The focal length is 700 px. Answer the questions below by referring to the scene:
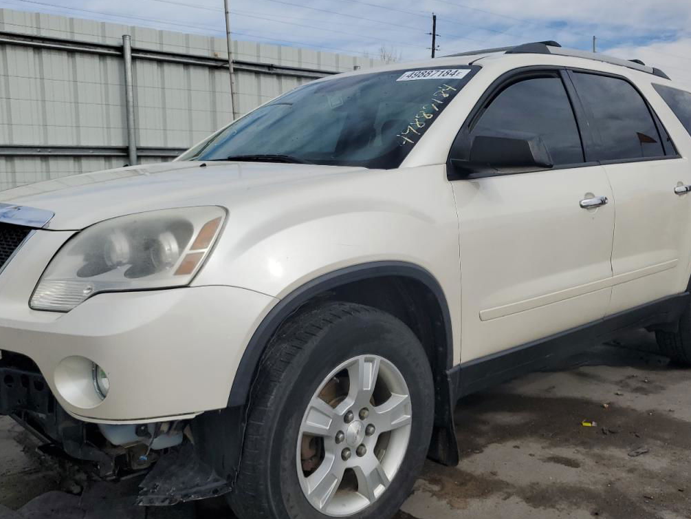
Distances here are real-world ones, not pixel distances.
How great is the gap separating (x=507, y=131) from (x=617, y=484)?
1.57 metres

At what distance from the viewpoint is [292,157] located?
3.05m

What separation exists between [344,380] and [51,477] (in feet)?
5.08

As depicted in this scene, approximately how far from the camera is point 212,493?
7.00 feet

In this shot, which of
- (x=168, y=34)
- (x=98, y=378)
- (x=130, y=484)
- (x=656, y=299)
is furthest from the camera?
(x=168, y=34)

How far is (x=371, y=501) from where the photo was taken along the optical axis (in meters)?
2.49

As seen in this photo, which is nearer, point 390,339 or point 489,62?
point 390,339

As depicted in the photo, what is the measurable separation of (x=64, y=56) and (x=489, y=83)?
20.9 ft

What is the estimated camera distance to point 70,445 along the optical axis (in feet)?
6.96

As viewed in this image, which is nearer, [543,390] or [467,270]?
[467,270]

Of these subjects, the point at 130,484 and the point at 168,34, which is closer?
the point at 130,484

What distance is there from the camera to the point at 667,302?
13.4ft

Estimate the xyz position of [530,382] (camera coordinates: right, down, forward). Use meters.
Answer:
(1.17, 0.78, 4.46)

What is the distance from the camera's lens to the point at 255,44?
388 inches

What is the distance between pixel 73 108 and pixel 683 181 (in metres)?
6.62

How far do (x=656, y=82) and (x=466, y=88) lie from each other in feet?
6.45

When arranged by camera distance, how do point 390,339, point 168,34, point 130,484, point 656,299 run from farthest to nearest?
point 168,34
point 656,299
point 130,484
point 390,339

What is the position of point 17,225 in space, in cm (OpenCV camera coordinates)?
(-106, -11, 225)

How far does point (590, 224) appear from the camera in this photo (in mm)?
3325

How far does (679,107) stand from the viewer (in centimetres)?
440

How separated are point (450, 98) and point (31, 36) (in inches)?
249

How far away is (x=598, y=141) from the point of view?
357 centimetres

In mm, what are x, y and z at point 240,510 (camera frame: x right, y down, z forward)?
(-331, 794, 2214)
